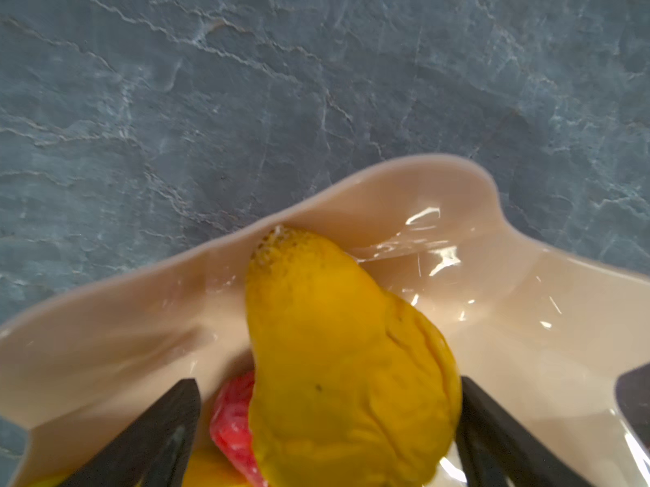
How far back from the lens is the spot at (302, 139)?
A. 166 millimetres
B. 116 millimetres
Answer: B.
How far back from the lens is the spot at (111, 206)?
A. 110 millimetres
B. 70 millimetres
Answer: A.
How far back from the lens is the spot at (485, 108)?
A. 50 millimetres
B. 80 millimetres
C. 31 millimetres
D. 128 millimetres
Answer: D.
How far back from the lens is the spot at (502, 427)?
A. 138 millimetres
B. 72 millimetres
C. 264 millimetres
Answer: B.
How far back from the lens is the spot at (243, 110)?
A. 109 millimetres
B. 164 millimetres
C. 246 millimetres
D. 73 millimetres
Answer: A.
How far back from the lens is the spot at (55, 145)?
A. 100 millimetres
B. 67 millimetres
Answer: A.
